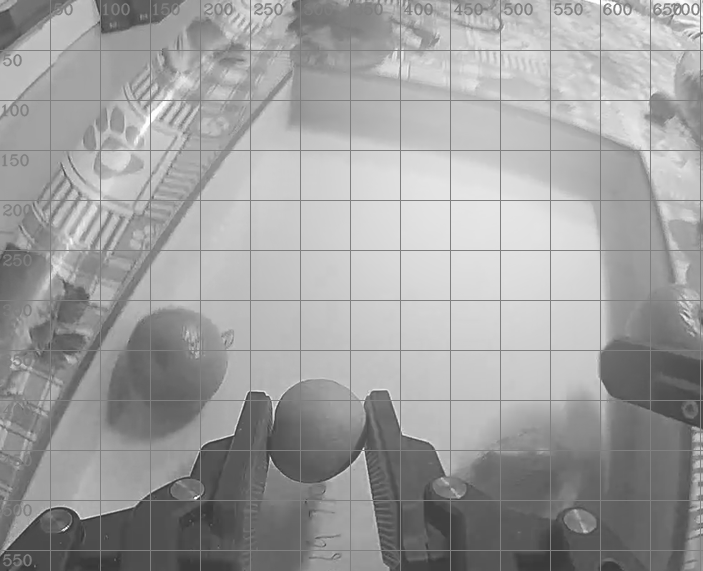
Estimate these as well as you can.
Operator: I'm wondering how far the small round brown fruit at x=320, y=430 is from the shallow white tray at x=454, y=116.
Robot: about 18.8 centimetres
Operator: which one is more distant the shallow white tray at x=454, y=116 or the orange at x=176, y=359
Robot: the shallow white tray
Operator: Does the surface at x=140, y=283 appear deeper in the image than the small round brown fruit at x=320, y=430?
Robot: yes
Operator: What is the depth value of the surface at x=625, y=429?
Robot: about 14.6 centimetres
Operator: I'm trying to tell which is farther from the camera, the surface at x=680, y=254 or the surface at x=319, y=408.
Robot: the surface at x=680, y=254
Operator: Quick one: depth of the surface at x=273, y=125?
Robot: about 22.2 centimetres
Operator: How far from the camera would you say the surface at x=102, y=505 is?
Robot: about 12.3 centimetres
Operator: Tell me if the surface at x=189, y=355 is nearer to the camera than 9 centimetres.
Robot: no
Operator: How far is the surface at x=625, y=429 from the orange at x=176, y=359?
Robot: about 17.0 centimetres
